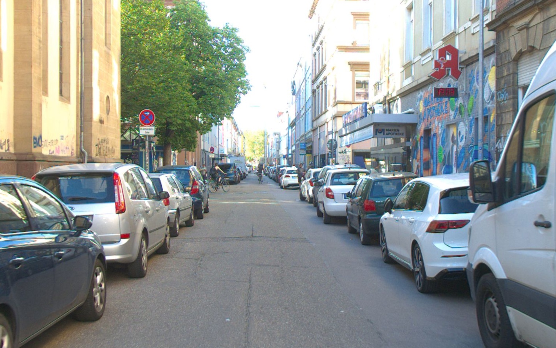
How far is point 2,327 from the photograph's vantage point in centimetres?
392

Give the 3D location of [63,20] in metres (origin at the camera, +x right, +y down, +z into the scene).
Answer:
(-7.48, -5.09, 21.98)

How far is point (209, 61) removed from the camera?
140 ft

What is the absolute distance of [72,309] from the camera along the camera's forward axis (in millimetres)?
5579

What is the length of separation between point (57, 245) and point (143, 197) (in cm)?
418

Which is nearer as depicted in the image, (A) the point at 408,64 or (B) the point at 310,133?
(A) the point at 408,64

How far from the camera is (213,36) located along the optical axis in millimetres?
41193

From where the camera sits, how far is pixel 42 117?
17.8 metres

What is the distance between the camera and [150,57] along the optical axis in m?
28.6

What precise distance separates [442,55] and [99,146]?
13.3m

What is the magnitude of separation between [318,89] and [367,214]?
46.3m

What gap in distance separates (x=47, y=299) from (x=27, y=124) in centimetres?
1333

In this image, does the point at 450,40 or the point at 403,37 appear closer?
the point at 450,40

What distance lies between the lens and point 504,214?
5.18m

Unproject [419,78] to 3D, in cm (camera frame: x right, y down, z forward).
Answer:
(502, -323, 2248)

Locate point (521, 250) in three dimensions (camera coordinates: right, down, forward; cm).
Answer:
(187, 56, 488)

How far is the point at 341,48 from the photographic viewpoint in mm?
45389

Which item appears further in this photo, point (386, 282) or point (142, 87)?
point (142, 87)

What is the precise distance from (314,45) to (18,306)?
60995 millimetres

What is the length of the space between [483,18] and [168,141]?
31265 millimetres

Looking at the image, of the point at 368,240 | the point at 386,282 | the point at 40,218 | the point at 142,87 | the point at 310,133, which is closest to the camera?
the point at 40,218

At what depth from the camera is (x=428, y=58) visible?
2177cm

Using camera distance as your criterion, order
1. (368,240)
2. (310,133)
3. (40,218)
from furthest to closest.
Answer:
(310,133), (368,240), (40,218)
